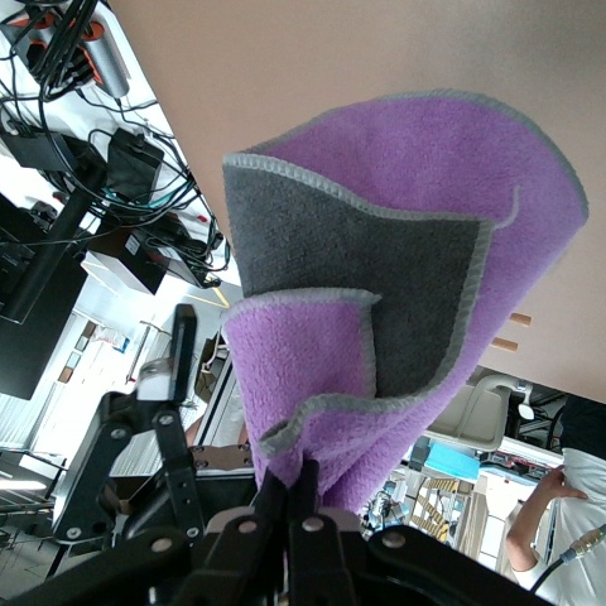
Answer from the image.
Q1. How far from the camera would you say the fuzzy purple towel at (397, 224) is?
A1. 17 cm

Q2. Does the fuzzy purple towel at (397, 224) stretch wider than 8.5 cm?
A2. yes

